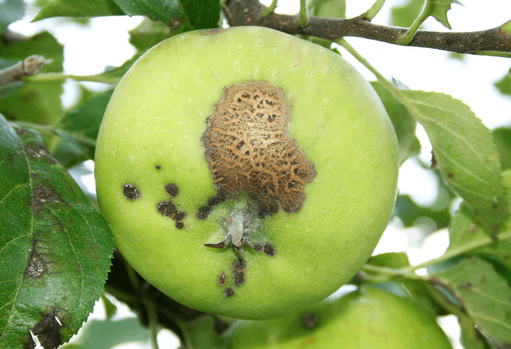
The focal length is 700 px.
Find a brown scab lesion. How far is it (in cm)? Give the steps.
Pixel: (255, 149)
Edge pixels: (234, 84), (275, 213)
Size in pixels = sqrt((275 - 234)**2 + (213 - 84)**2) = 135 px
Actual size ~ 3.1 cm
Depth = focal length * actual size / size in pixels = 700 * 3.1 / 135 = 16.1 cm
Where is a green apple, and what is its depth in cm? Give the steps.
Pixel: (246, 170)
Edge pixels: (101, 125), (389, 217)
Size in pixels = sqrt((389 - 101)**2 + (217 - 125)**2) = 302 px
Actual size ~ 7.2 cm
Depth = focal length * actual size / size in pixels = 700 * 7.2 / 302 = 16.7 cm
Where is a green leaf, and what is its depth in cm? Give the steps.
Pixel: (463, 153)
Edge pixels: (423, 91), (503, 222)
Size in pixels = sqrt((503 - 423)**2 + (222 - 91)**2) = 153 px
Actual size ~ 4.2 cm
Depth = focal length * actual size / size in pixels = 700 * 4.2 / 153 = 19.2 cm
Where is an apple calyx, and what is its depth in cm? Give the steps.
Pixel: (241, 234)
Edge pixels: (223, 223), (275, 252)
Size in pixels = sqrt((275 - 223)**2 + (252 - 223)**2) = 60 px
Actual size ~ 1.4 cm
Depth = focal length * actual size / size in pixels = 700 * 1.4 / 60 = 16.3 cm
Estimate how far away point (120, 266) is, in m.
0.235
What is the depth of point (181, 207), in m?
0.169
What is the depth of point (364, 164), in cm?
16.6
